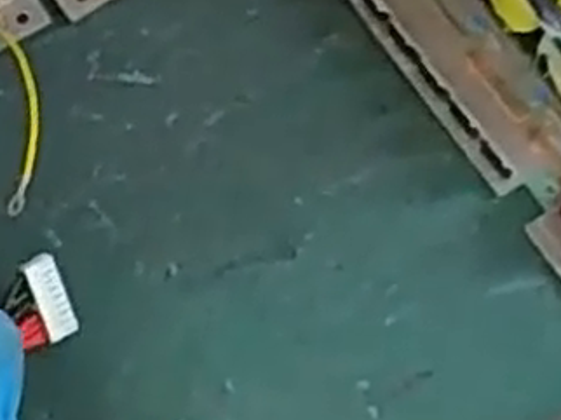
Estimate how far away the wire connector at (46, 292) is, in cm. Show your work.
Opposite edges: (34, 256), (65, 338)
Physical size: about 3.7 cm
Size in the image = sqrt((65 - 34)^2 + (338 - 256)^2) = 88 px
Focal length: about 1260 px
Depth = focal length * physical size / size in the image = 1260 * 3.7 / 88 = 53.0 cm
